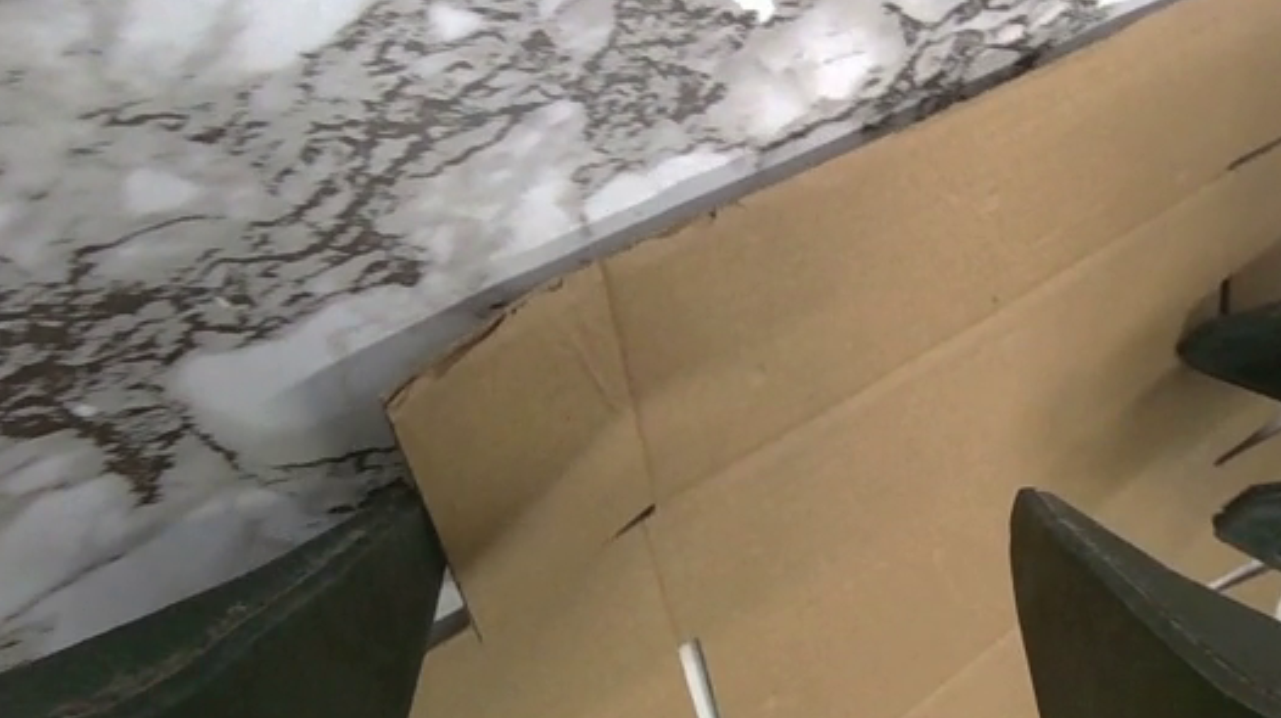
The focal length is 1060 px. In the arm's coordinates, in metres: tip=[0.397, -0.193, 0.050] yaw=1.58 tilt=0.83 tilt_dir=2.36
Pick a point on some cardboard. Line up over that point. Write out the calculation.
Cardboard: pixel (731, 441)
Going straight down, the gripper lands at: (618, 452)
Gap right in the picture ≈ 0.024 m
Gap up in the picture ≈ -0.004 m
Picture right, in the arm's axes = (cos(yaw), sin(yaw)) = (cos(1.58), sin(1.58)) = (-0.009, 1.000)
Picture up, in the arm's axes = (-sin(yaw), cos(yaw)) = (-1.000, -0.009)
Move = gap right × picture right + gap up × picture up = 0.024 × (-0.009, 1.000) + (-0.004) × (-1.000, -0.009) = (0.004, 0.024) m
New position = tip + move = (0.397, -0.193) + (0.004, 0.024) = (0.401, -0.169) m
Distance to move = √(0.004² + 0.024²) = 0.024 m
Lined up already (within 0.02 m)? 0.024 ≥ 0.02, so no
